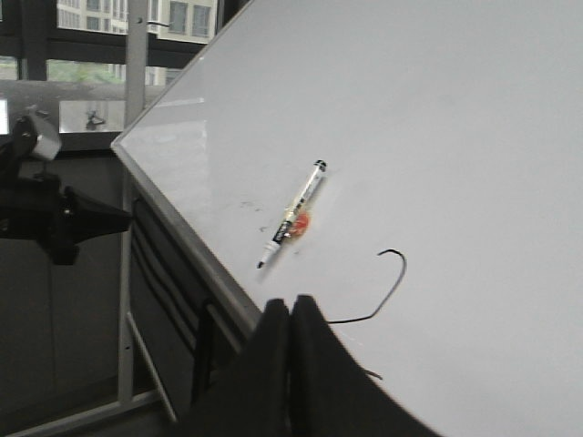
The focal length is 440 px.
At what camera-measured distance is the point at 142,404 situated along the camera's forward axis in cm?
134.4

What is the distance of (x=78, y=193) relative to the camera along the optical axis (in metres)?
0.468

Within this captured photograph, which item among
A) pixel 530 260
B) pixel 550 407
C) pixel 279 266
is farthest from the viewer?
pixel 279 266

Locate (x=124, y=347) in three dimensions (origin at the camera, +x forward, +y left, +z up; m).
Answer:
(1.212, 0.461, -0.373)

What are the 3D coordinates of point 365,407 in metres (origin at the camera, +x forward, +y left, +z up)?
(0.067, -0.011, -0.030)

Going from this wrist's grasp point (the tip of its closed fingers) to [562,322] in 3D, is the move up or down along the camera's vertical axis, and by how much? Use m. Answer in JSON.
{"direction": "down", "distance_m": 0.043}

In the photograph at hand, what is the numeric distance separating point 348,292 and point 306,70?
37.1cm

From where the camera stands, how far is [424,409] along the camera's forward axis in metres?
0.316

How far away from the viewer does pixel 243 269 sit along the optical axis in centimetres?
50.1

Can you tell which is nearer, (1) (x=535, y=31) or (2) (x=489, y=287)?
(2) (x=489, y=287)

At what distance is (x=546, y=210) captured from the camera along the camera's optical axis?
0.345m

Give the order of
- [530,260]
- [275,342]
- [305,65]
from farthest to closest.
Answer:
1. [305,65]
2. [530,260]
3. [275,342]

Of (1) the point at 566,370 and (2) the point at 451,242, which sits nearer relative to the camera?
(1) the point at 566,370

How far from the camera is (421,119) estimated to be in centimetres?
47.0

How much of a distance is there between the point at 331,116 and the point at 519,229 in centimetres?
28.2

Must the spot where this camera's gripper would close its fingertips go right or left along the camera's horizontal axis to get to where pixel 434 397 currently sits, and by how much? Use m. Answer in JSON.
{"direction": "right", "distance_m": 0.098}

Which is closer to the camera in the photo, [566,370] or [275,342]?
[275,342]

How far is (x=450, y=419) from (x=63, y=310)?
1.087 meters

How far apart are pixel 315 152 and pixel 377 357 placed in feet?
0.869

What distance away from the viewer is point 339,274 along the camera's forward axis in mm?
423

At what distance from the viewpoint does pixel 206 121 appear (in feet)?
2.435

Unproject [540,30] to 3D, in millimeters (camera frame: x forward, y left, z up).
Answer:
(444, -242, 176)

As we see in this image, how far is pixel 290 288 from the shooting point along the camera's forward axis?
447 mm

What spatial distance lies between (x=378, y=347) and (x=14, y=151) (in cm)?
36.9

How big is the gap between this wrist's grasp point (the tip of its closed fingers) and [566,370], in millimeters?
246

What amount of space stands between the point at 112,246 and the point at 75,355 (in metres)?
0.341

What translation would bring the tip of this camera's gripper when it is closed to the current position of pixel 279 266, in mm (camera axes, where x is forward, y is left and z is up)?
(355, 18, -29)
